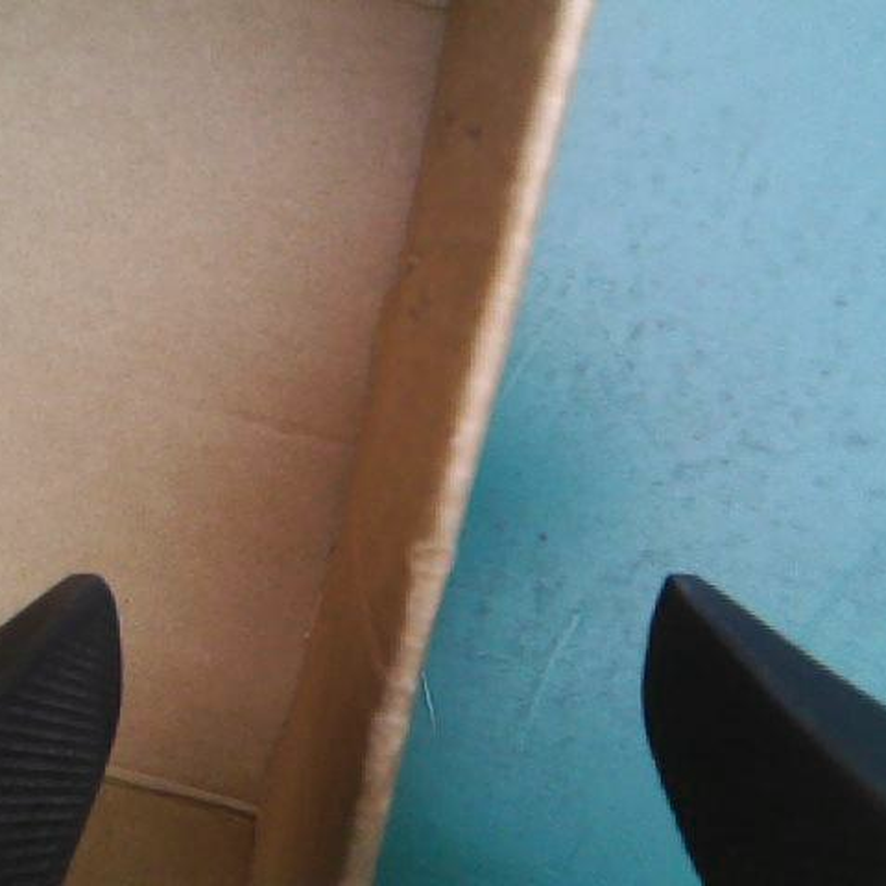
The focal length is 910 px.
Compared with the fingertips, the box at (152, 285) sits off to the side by 0.047 meters to the left.
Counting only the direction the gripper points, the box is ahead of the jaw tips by 0.085 meters.
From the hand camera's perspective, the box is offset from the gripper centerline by 0.028 meters up.
